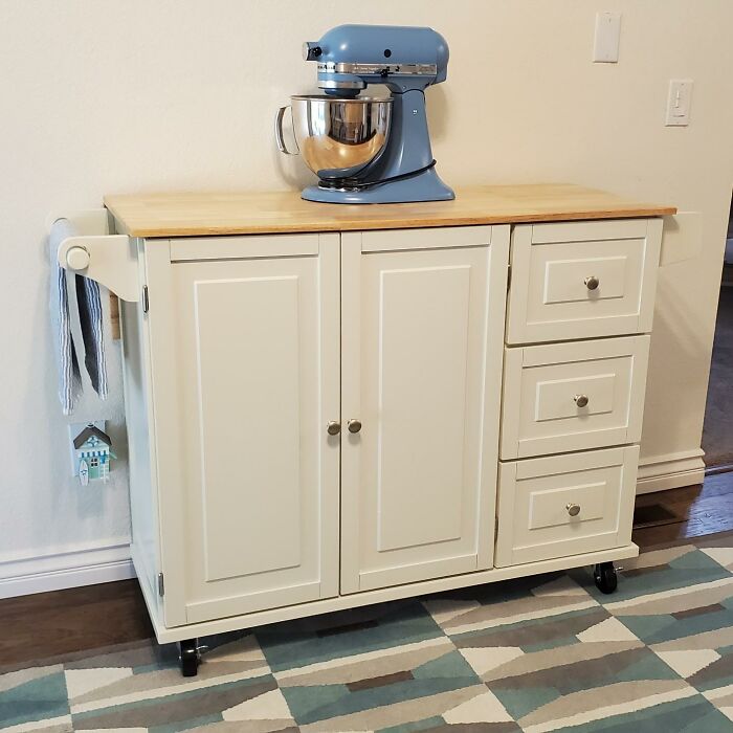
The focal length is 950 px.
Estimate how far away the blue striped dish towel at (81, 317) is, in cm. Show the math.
Endpoints: (57, 219), (76, 405)
Physical size: about 35.1 cm
Size in pixels = sqrt((76 - 57)^2 + (405 - 219)^2) = 187 px
Distance = focal length * physical size / size in pixels = 950 * 35.1 / 187 = 178.3 cm
